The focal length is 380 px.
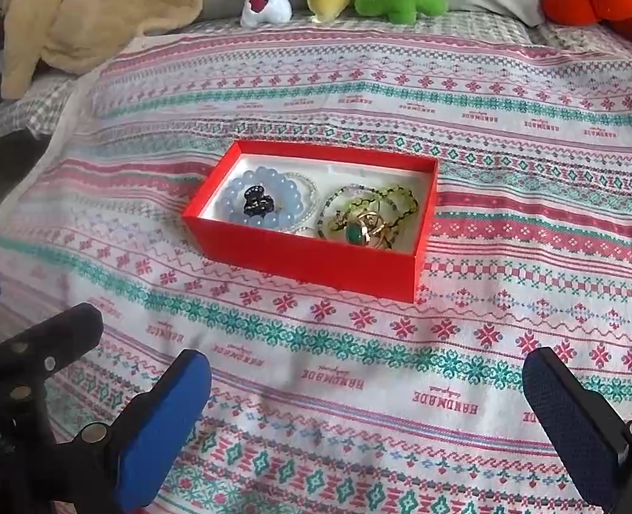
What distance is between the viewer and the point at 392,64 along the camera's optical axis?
0.411 metres

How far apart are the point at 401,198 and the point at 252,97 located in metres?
0.294

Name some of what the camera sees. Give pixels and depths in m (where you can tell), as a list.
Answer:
- green beaded string [397,197]
- red box [305,261]: 0.258 m
- dark stone [353,232]: 0.236 m
- pale blue bead bracelet [269,188]

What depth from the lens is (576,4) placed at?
1.519 feet

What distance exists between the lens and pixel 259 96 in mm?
455

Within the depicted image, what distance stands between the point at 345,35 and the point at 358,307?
0.407m

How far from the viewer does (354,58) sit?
429 millimetres

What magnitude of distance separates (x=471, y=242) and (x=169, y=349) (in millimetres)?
244

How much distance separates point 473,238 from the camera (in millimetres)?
273

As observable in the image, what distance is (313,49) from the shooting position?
0.459m

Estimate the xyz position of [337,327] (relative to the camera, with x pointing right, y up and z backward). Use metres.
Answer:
(0.014, -0.047, -0.246)

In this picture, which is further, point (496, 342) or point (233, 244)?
point (233, 244)

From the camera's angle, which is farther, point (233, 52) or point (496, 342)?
point (233, 52)

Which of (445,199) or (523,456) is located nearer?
(523,456)

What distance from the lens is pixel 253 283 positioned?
28.7 cm

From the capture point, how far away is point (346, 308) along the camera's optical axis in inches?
10.05

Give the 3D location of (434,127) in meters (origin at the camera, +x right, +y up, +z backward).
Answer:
(0.120, 0.134, -0.359)

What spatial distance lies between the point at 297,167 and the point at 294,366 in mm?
158
